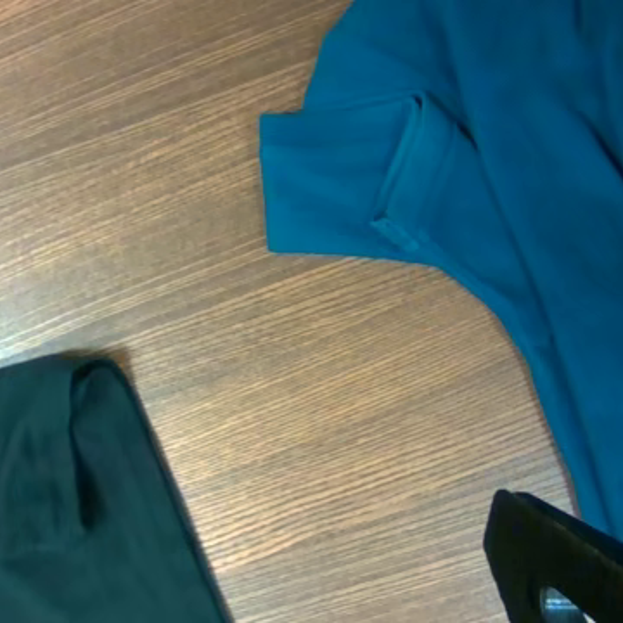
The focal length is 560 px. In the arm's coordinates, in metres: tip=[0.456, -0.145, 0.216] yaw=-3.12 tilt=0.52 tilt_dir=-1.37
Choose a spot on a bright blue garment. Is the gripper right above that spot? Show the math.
Bright blue garment: pixel (533, 146)
Spot straight below the gripper: (272, 406)
Gap right in the image ≈ 0.140 m
Gap up in the image ≈ 0.142 m
Image right, in the arm's axes = (cos(yaw), sin(yaw)) = (cos(-3.12), sin(-3.12)) = (-1.000, -0.022)
Image up, in the arm's axes = (-sin(yaw), cos(yaw)) = (0.022, -1.000)
Move = gap right · image right + gap up · image up = 0.140 · (-1.000, -0.022) + 0.142 · (0.022, -1.000) = (-0.137, -0.145) m
Target = tip + move = (0.456, -0.145) + (-0.137, -0.145) = (0.319, -0.290) m
Distance to move = √((-0.137)² + (-0.145)²) = 0.199 m
Lined up (within 0.02 m)? 0.199 ≥ 0.02, so no
